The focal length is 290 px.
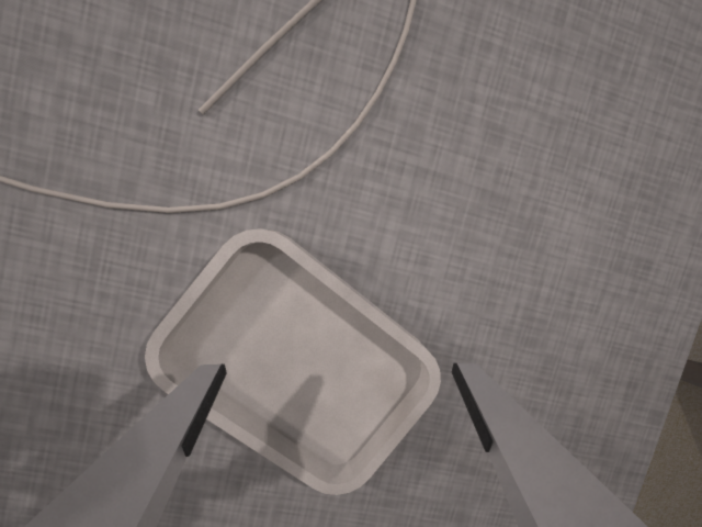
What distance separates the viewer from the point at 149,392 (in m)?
0.182

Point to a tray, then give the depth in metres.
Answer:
(296, 361), 0.186 metres

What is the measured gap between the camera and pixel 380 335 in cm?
19.0

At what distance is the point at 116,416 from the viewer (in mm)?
182

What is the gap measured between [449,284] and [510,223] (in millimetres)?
57

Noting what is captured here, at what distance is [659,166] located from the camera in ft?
0.660

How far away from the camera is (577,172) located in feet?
0.642

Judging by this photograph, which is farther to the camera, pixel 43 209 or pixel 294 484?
pixel 294 484

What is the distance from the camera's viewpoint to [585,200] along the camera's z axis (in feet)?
0.650

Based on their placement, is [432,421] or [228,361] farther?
[432,421]

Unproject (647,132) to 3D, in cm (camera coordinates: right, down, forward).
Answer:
(19.9, -8.8, 19.8)

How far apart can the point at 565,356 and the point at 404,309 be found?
123 mm

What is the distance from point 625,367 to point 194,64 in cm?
34.7

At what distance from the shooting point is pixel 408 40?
176 millimetres

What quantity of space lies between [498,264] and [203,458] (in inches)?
9.07

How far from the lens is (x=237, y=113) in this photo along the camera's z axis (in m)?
0.171

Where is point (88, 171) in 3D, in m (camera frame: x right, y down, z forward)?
(-0.148, -0.052, 0.166)
